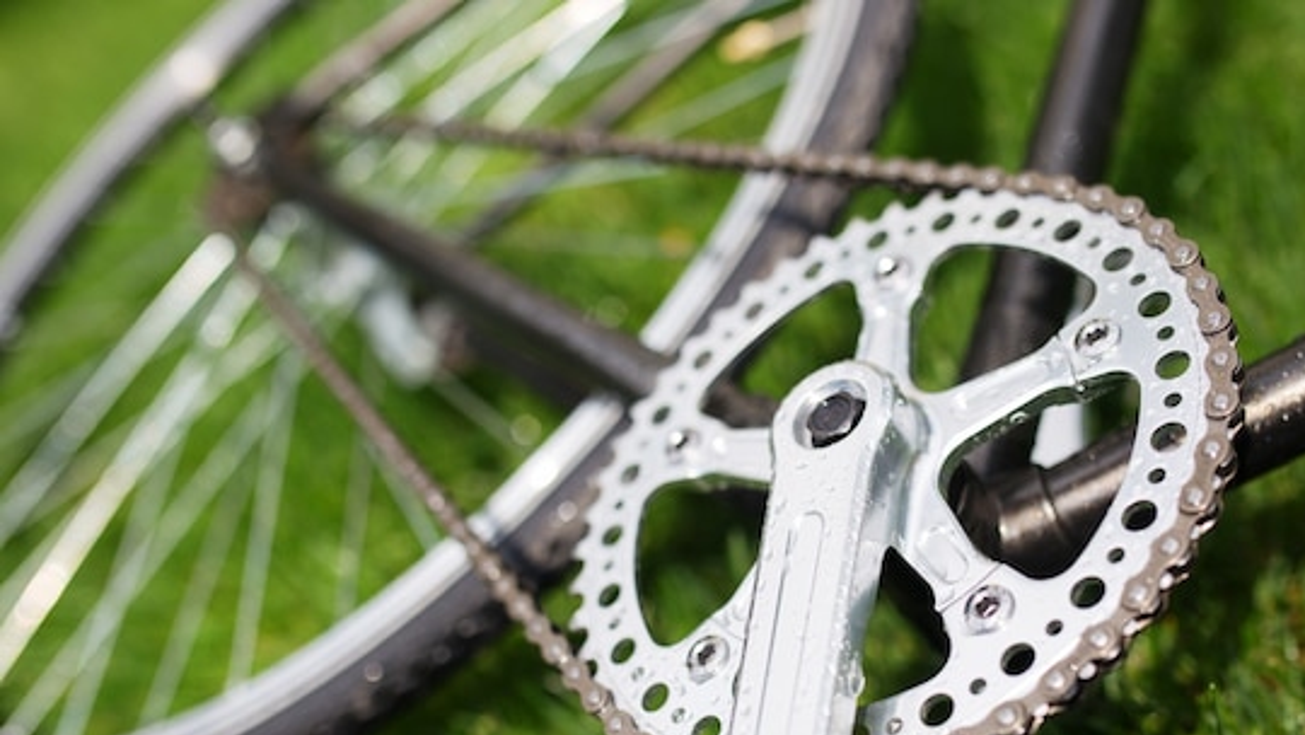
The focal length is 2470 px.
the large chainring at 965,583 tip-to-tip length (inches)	8
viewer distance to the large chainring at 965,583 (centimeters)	64
